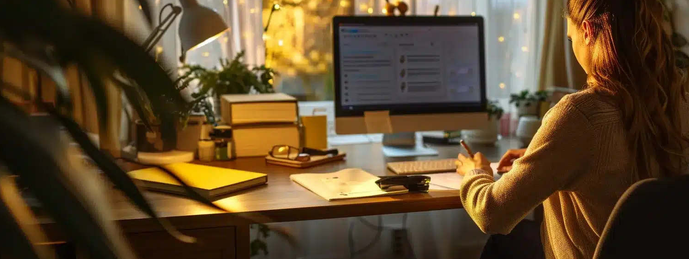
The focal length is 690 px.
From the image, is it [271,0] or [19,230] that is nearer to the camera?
[19,230]

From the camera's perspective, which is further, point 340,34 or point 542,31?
point 542,31

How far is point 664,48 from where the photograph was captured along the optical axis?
130 centimetres

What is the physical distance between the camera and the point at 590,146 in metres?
1.23

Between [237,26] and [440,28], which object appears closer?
[440,28]

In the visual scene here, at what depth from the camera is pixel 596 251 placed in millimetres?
1069

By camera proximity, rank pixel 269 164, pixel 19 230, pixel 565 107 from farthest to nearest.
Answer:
pixel 269 164
pixel 565 107
pixel 19 230

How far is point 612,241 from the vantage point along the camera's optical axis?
3.44 feet

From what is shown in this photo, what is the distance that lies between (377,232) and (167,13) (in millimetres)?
1270

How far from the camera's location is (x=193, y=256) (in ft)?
4.92

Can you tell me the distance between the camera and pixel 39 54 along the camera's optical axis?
0.24m

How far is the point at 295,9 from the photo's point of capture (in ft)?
10.2

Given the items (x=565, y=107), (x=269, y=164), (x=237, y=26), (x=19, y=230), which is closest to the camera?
(x=19, y=230)

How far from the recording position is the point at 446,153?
7.40ft

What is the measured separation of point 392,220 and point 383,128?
3.16ft

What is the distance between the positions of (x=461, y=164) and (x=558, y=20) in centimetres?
172

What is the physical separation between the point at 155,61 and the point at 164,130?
0.04m

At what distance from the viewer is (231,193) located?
162 cm

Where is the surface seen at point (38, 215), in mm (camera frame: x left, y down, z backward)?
(152, 43, -340)

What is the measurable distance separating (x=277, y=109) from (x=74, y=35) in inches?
76.1

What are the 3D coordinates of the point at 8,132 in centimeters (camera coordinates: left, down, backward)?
(12, 0, -24)

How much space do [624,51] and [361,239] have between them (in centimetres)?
184

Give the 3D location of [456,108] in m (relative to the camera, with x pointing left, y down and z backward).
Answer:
(-0.36, -0.07, -2.25)
